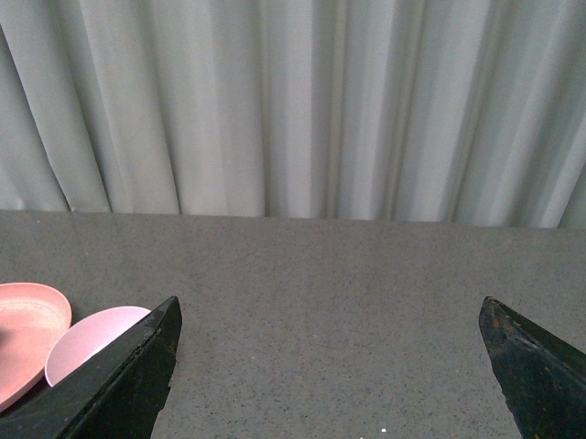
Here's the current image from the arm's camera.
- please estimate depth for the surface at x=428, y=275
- I'd say 22.5 inches.
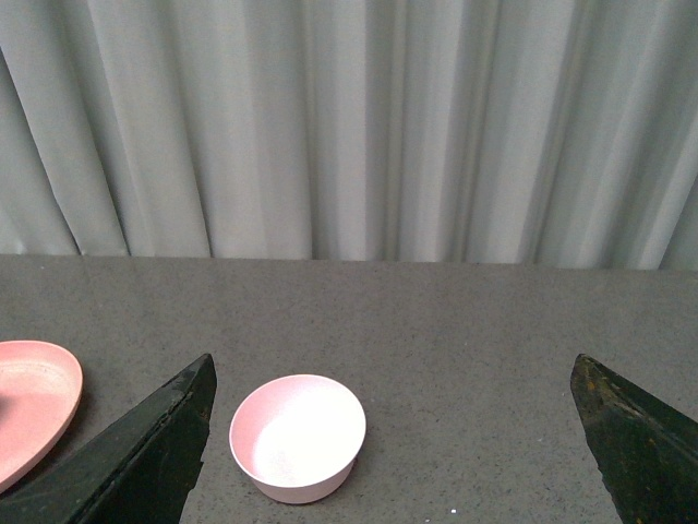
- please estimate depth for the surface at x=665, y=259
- I'd say 28.6 inches.
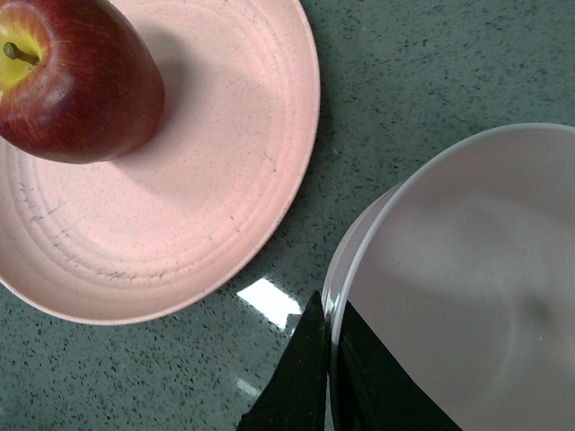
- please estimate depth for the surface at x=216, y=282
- I'd say 6.5 inches.
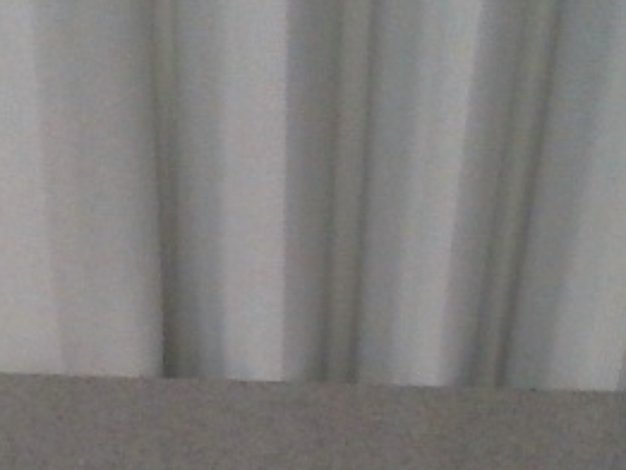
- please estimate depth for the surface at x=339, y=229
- I'd say 28.0 inches.
